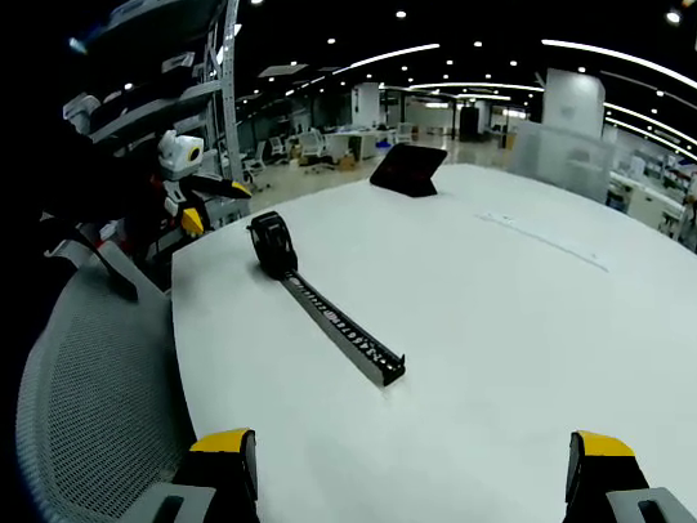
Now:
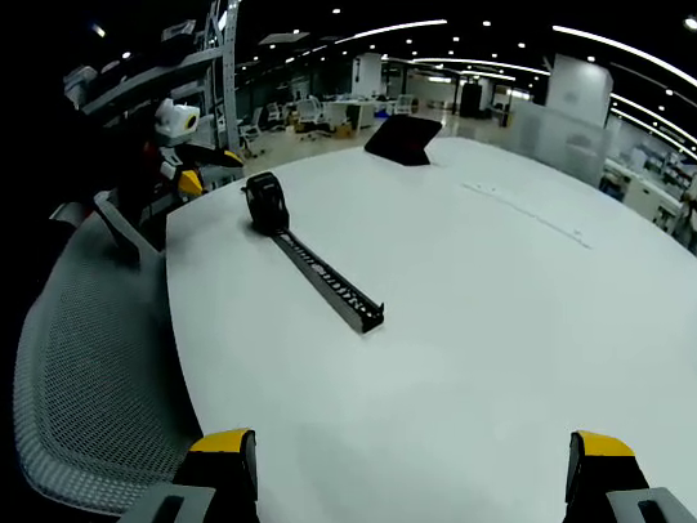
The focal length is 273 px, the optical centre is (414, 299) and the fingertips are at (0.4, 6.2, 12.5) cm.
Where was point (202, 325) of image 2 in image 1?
[212, 375]
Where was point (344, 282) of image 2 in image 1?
[360, 331]
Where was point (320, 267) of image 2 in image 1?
[333, 314]
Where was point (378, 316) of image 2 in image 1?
[400, 368]
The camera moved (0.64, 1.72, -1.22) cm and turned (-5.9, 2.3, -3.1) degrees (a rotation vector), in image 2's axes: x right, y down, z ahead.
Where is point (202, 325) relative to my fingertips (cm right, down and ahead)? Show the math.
Same point in image 1: (212, 375)
Lens distortion: too large to triangulate
Depth ≈ 22.5 cm
Right of the camera ≈ -22.4 cm
Down from the camera ≈ 2.8 cm
From the fingertips = (right, down, depth) - fingertips = (-22.4, 2.8, 22.5) - (0.4, 6.2, 12.5) = (-22.8, -3.4, 10.0) cm
Between the fingers? no
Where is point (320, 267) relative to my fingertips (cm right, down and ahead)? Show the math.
Same point in image 1: (333, 314)
Lens distortion: too large to triangulate
Depth ≈ 29.0 cm
Right of the camera ≈ -10.5 cm
Down from the camera ≈ -3.6 cm
From the fingertips = (right, down, depth) - fingertips = (-10.5, -3.6, 29.0) - (0.4, 6.2, 12.5) = (-10.9, -9.8, 16.5) cm
Between the fingers? no
